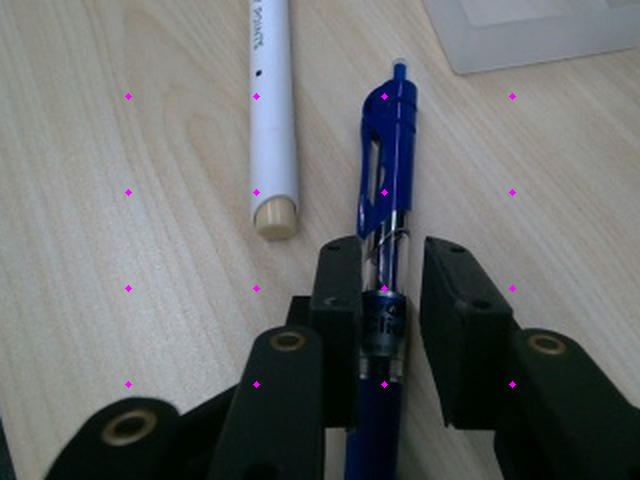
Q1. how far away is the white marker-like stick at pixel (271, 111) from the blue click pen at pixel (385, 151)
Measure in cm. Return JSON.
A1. {"value_cm": 4.0}

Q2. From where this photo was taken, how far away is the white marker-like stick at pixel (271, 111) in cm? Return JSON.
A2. {"value_cm": 12.3}

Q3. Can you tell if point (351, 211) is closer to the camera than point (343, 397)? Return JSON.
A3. {"value": false}

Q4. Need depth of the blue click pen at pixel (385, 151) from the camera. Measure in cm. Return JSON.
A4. {"value_cm": 10.1}

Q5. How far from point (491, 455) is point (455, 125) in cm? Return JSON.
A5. {"value_cm": 9.3}

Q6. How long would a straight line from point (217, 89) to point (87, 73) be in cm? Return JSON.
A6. {"value_cm": 4.2}

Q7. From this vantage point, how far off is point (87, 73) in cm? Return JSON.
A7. {"value_cm": 14.3}

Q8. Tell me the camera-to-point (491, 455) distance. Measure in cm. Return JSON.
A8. {"value_cm": 9.9}

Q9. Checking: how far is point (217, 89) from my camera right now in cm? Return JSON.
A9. {"value_cm": 14.0}

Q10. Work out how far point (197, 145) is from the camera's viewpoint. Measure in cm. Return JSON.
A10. {"value_cm": 13.2}

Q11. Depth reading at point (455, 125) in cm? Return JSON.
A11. {"value_cm": 13.4}

